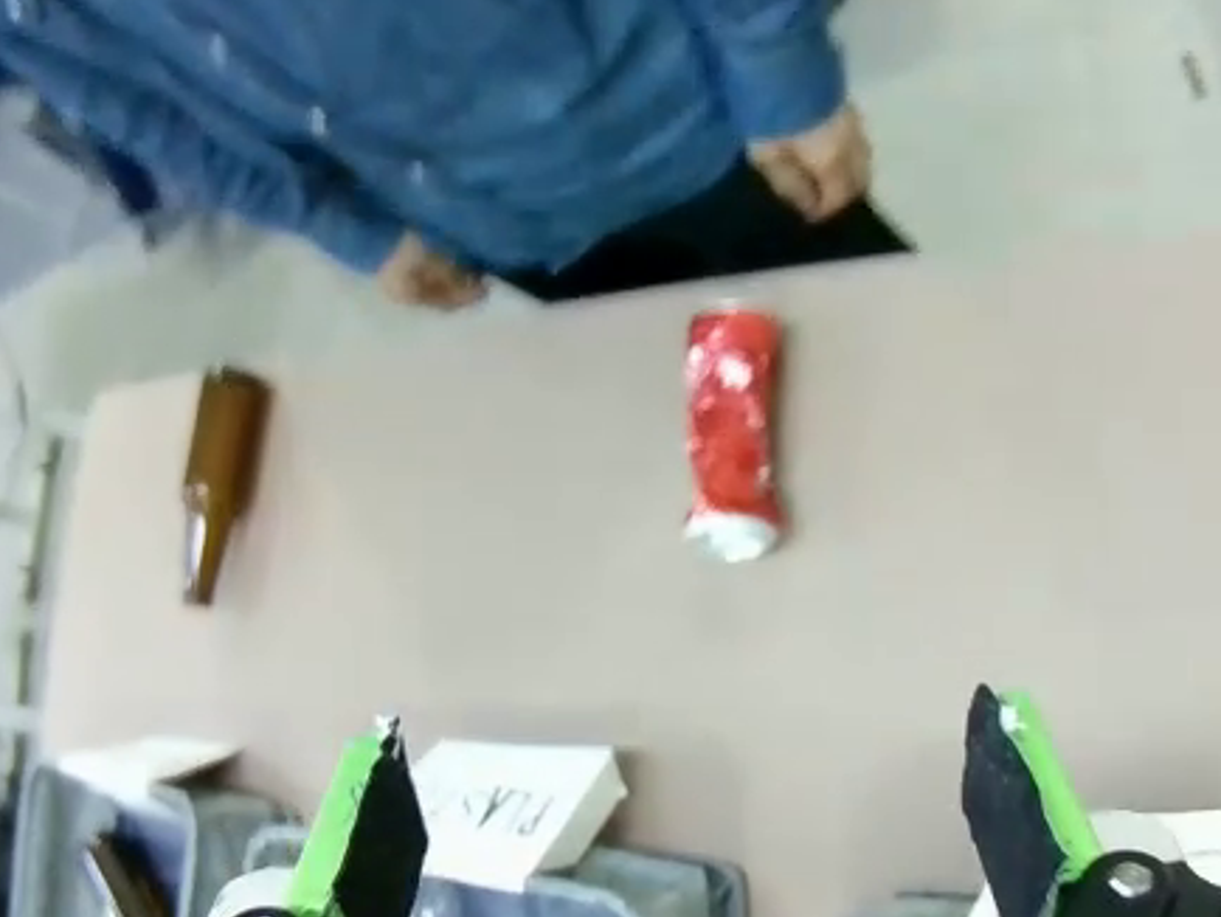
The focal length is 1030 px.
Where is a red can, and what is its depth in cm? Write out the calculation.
Pixel: (732, 353)
Edge pixels: (732, 310), (736, 560)
Apparent span = sqrt((736 - 732)^2 + (560 - 310)^2) = 250 px
Actual span ≈ 13.2 cm
Distance = focal length * actual span / apparent span = 1030 * 13.2 / 250 = 54.4 cm
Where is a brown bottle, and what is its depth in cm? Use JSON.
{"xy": [232, 400], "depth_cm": 76.1}
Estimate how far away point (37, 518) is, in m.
2.654
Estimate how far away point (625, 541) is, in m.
0.594
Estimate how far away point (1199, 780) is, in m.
0.409
